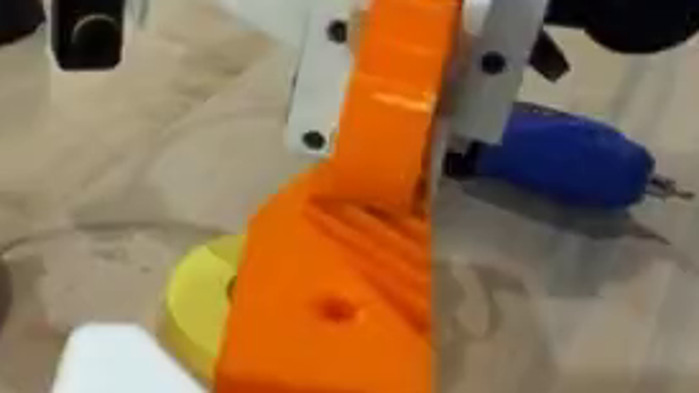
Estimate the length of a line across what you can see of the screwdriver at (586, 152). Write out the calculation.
True span ≈ 4.6 cm
Endpoints: (572, 206), (595, 120)
Apparent span = √((595 - 572)² + (206 - 120)²) = 89 px
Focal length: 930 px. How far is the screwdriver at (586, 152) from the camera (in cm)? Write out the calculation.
Depth = focal length × true span / apparent span = 930 × 4.6 / 89 = 48.1 cm
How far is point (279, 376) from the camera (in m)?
0.158
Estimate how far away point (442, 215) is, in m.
0.486
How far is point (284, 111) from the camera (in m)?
0.560
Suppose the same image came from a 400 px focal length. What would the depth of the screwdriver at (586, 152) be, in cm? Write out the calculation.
Depth = focal length × true span / apparent span = 400 × 4.6 / 89 = 20.7 cm
